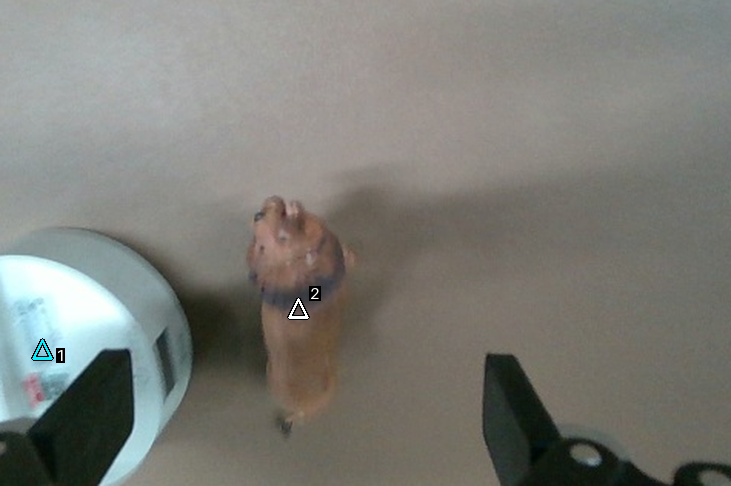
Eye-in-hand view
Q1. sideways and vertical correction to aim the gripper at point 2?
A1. left 0.6 cm, up 1.0 cm

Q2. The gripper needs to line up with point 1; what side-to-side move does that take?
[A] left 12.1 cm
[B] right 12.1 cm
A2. A

